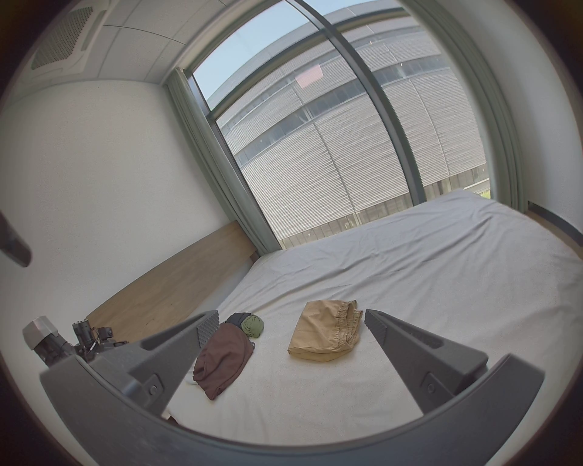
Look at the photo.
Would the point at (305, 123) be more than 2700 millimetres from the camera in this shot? Nope.
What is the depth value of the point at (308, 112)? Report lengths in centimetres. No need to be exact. About 115 centimetres.
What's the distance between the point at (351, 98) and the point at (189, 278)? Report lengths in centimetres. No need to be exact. About 189 centimetres.
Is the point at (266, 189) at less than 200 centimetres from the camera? Yep.
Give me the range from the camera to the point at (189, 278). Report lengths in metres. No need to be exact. About 1.00 metres.
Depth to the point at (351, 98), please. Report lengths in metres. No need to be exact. About 1.00 metres.
